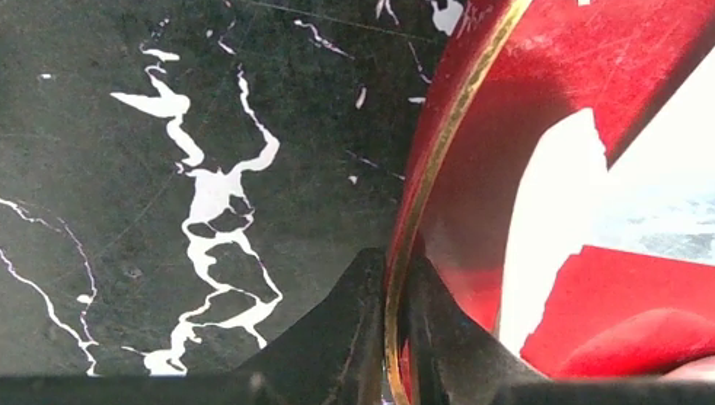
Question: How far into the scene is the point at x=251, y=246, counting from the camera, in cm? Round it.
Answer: 15 cm

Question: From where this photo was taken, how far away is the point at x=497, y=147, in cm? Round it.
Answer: 13 cm

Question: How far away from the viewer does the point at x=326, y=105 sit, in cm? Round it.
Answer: 13 cm

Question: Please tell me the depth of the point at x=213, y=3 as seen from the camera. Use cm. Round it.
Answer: 11 cm

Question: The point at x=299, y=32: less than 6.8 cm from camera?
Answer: nope

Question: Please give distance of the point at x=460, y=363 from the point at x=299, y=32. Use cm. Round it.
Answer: 7 cm

